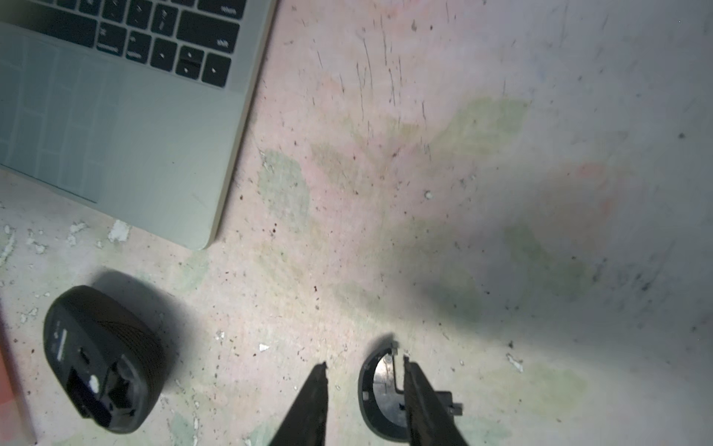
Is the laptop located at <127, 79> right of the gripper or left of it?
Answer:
left
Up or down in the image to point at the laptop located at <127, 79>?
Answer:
up
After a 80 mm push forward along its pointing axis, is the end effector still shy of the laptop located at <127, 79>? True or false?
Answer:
true
